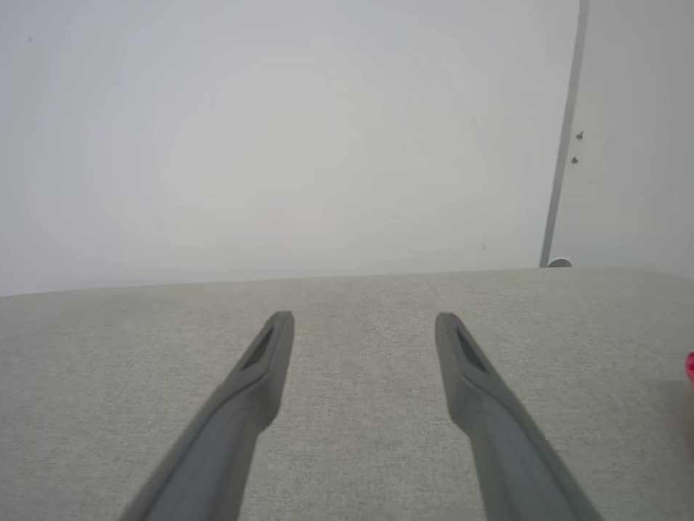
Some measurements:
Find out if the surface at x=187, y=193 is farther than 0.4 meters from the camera yep
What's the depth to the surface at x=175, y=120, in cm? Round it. 57 centimeters
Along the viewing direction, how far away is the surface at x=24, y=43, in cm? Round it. 53 centimeters
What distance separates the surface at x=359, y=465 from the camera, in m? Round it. 0.23 meters
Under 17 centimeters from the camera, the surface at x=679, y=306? nope
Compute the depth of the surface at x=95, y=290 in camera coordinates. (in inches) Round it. 20 inches
